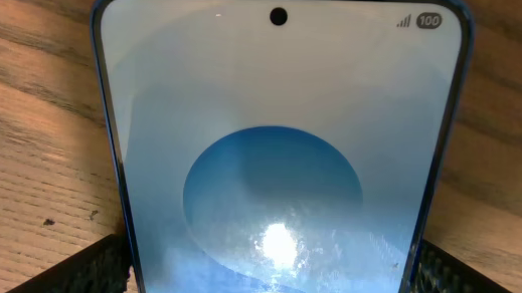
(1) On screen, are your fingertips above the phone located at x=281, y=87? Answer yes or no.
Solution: No.
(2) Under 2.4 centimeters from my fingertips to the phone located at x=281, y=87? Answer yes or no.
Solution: No.
